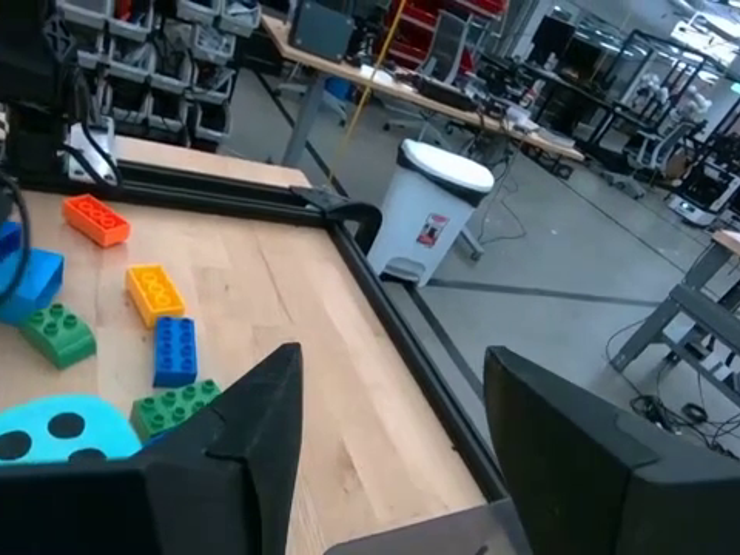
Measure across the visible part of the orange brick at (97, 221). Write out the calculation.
Real span ≈ 7.3 cm
Endpoints: (67, 200), (124, 240)
Span in pixels = √((124 - 67)² + (240 - 200)²) = 70 px
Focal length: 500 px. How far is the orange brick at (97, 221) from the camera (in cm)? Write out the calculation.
Depth = focal length × real span / span in pixels = 500 × 7.3 / 70 = 52.1 cm
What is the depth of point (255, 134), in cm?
315.1
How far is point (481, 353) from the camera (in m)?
2.193
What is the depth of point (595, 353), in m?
2.594
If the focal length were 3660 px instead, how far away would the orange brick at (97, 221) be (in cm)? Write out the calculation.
Depth = focal length × real span / span in pixels = 3660 × 7.3 / 70 = 381.7 cm
